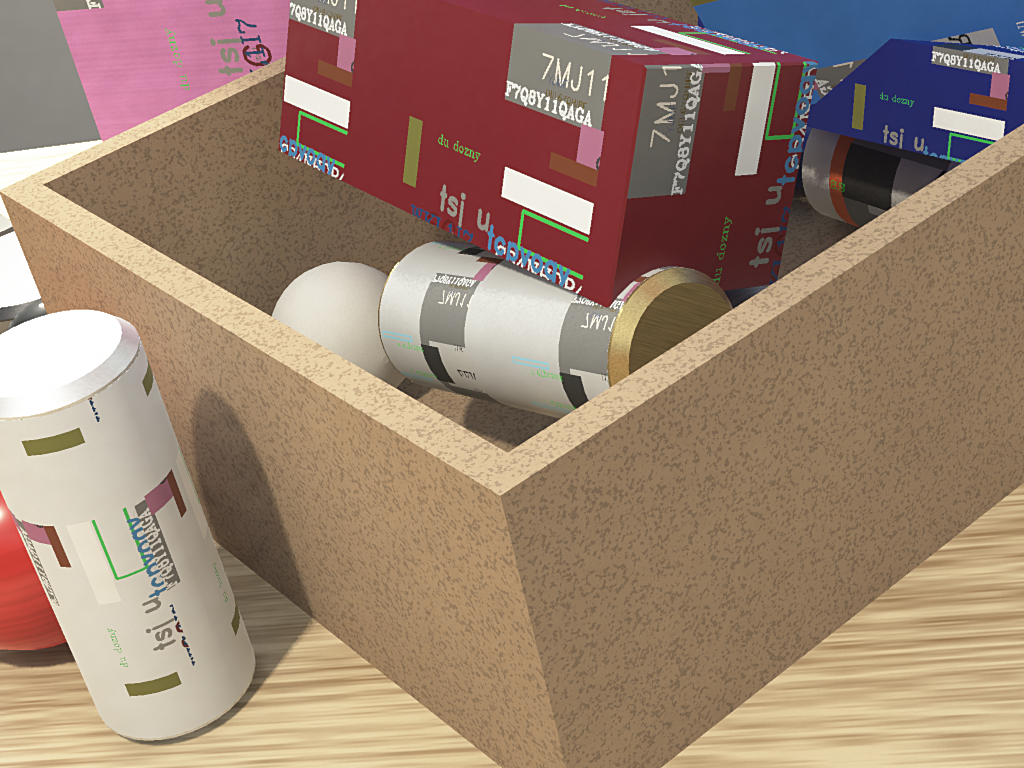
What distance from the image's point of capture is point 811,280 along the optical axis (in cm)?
47.5

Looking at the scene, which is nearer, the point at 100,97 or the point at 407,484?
the point at 407,484

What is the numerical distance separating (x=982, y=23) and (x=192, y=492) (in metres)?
0.305

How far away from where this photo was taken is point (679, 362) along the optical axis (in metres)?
0.454

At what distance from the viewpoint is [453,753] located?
20.46 inches

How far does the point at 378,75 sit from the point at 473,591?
20.4 cm

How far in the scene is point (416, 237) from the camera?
74.8cm

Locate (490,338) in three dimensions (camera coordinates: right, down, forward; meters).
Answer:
(-0.007, -0.015, 0.552)

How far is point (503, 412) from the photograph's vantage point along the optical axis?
26.05 inches

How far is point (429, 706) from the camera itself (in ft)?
1.756

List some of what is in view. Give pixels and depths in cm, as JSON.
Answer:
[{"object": "can", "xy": [530, 327], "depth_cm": 53.5}]

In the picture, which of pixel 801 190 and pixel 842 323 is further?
pixel 801 190

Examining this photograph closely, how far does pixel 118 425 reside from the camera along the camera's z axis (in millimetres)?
488

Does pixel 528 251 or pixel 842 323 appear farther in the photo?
pixel 528 251

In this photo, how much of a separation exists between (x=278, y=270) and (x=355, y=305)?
72 millimetres

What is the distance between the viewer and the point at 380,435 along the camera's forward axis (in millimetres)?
461

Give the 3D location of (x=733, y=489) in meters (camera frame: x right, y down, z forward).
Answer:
(0.061, 0.029, 0.477)

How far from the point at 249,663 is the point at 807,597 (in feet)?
0.591
